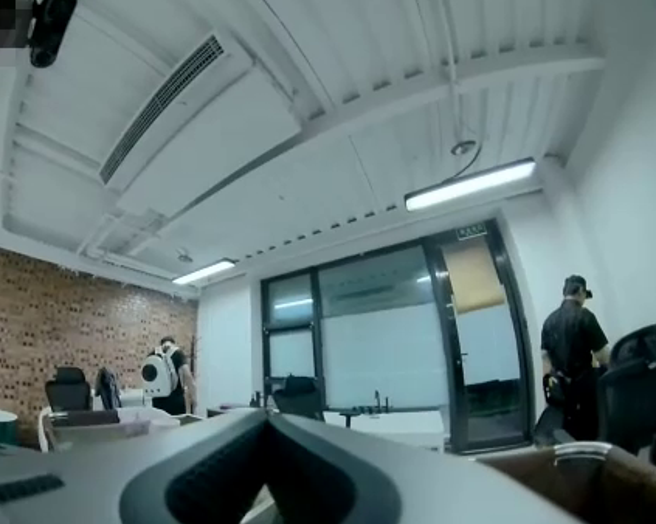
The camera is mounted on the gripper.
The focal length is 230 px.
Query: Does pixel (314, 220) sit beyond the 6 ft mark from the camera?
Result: Yes.
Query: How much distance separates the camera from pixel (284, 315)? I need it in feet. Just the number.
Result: 12.2
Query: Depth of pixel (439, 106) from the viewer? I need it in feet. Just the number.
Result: 5.9
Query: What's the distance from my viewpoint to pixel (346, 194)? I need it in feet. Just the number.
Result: 8.8
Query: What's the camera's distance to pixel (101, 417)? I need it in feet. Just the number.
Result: 1.6
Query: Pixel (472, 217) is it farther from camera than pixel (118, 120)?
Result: Yes.
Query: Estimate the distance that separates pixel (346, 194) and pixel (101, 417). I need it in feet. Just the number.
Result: 9.1
